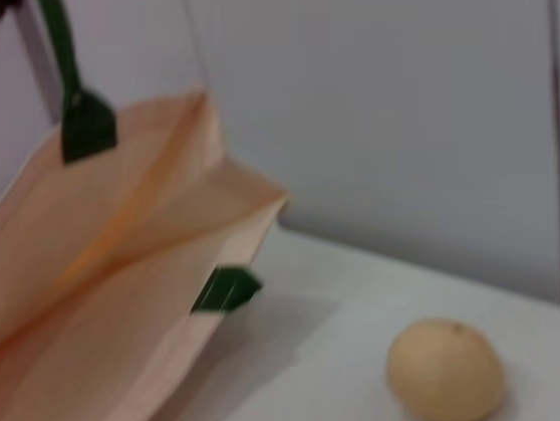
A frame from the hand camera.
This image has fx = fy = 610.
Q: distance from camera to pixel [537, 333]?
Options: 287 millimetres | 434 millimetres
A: 434 millimetres
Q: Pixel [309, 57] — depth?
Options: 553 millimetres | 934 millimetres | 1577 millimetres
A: 553 millimetres
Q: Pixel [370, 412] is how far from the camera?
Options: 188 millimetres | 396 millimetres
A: 396 millimetres
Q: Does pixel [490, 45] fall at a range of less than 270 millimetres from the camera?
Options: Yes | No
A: No
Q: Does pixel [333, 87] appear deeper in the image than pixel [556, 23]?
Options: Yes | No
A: Yes
